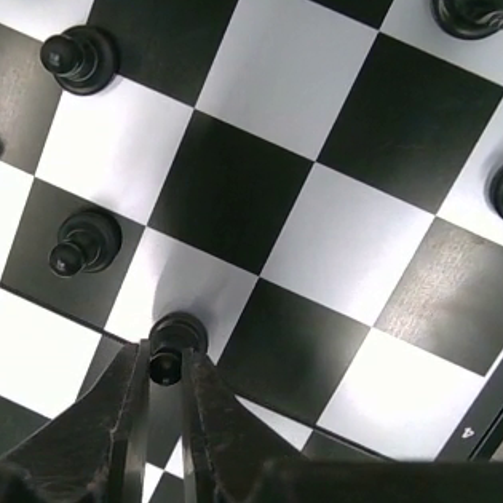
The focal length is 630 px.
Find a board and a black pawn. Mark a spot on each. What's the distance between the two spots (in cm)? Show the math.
Board: at (224, 189), depth ≈ 15.2 cm
Black pawn: at (176, 331), depth ≈ 16.0 cm
Gap across the image ≈ 3.7 cm
Depth gap = 16.0 - 15.2 = 0.8 cm
Straight-line distance = sqrt(gap across the image^2 + depth gap^2) = sqrt(3.7^2 + 0.8^2) = 3.8 cm
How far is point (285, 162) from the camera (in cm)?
14.8
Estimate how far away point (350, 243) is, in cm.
15.2
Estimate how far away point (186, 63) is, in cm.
14.5
